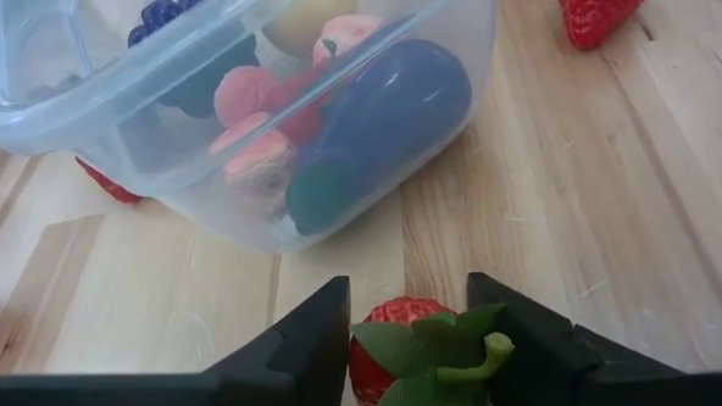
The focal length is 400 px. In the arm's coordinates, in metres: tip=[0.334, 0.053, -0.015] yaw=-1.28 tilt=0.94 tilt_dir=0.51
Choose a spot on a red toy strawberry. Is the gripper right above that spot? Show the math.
Red toy strawberry: at (421, 372)
Where the gripper would land: (414, 295)
Gap right in the picture ≈ 0.004 m
Gap up in the picture ≈ -0.025 m
Picture right, in the arm's axes = (cos(yaw), sin(yaw)) = (cos(-1.28), sin(-1.28)) = (0.287, -0.958)
Picture up, in the arm's axes = (-sin(yaw), cos(yaw)) = (0.958, 0.287)
Move = gap right × picture right + gap up × picture up = 0.004 × (0.287, -0.958) + (-0.025) × (0.958, 0.287) = (-0.023, -0.011) m
Target = tip + move = (0.334, 0.053) + (-0.023, -0.011) = (0.311, 0.042) m
Length of the move = √((-0.023)² + (-0.011)²) = 0.025 m
Lined up (within 0.02 m)? 0.025 ≥ 0.02, so no
